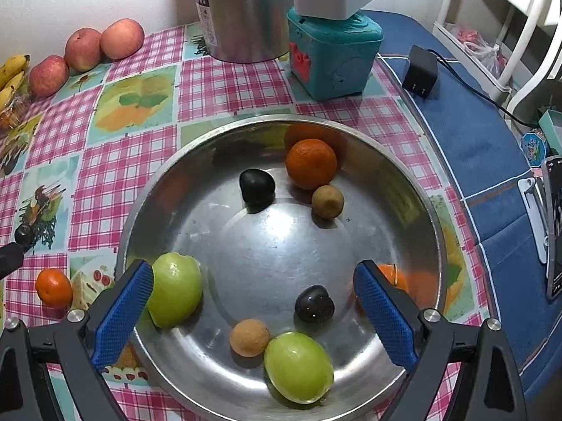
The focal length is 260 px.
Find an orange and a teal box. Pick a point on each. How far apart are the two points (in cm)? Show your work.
Orange: pixel (311, 163), depth ≈ 18.4 cm
Teal box: pixel (332, 56), depth ≈ 19.9 cm
Offset across the image ≈ 10.5 cm
Depth offset = 19.9 - 18.4 = 1.5 cm
Straight-line distance = sqrt(offset across the image^2 + depth offset^2) = sqrt(10.5^2 + 1.5^2) = 10.6 cm
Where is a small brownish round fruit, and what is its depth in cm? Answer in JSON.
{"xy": [249, 338], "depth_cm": 14.3}
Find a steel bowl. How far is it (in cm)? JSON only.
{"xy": [258, 258], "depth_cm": 18.8}
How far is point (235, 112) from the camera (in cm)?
25.4
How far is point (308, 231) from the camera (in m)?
0.193
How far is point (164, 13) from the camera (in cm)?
34.7
